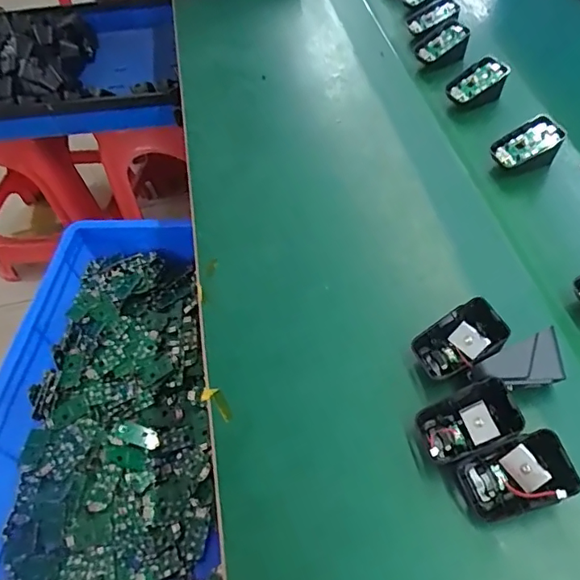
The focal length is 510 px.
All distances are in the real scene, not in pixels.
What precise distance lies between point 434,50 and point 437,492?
57.1 cm

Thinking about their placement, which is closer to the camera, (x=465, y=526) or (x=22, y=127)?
(x=465, y=526)

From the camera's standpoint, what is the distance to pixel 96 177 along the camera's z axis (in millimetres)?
1761

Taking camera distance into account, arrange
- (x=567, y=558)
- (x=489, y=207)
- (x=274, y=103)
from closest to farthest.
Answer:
(x=567, y=558), (x=489, y=207), (x=274, y=103)

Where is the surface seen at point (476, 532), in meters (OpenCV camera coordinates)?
(0.124, 0.161, 0.331)

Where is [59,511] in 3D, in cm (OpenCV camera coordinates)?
(-31.9, 30.7, 73.0)

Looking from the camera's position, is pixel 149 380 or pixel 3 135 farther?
pixel 3 135

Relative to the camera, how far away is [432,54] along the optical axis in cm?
67.5

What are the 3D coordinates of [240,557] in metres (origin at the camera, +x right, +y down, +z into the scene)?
(-0.032, 0.179, 0.343)

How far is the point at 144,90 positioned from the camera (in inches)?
41.76

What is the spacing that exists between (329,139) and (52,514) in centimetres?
62.7

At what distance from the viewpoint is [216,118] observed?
0.65 meters

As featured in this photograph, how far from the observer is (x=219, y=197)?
1.828 feet

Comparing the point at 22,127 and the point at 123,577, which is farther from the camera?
the point at 22,127

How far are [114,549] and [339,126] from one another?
62.6cm

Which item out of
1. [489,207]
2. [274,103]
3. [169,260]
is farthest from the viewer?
[169,260]

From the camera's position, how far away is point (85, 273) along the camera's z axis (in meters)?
0.98

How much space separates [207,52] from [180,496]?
2.219ft

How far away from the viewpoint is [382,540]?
339 mm

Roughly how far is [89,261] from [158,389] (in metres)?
0.30

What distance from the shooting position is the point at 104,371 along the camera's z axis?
845mm

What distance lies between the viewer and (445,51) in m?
0.68

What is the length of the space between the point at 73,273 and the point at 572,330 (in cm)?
81.1
